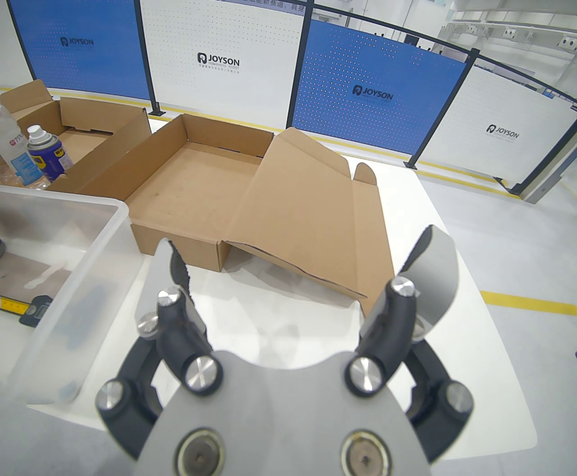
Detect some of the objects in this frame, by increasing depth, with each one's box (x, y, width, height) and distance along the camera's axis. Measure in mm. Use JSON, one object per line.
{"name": "open cardboard box", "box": [69, 114, 325, 201], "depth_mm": 353}
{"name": "open cardboard box", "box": [0, 79, 151, 113], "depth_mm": 470}
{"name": "white partition panel", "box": [141, 0, 162, 129], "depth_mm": 1993}
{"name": "blue partition panel", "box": [293, 20, 171, 134], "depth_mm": 2019}
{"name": "white partition panel", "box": [421, 67, 156, 116], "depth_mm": 2055}

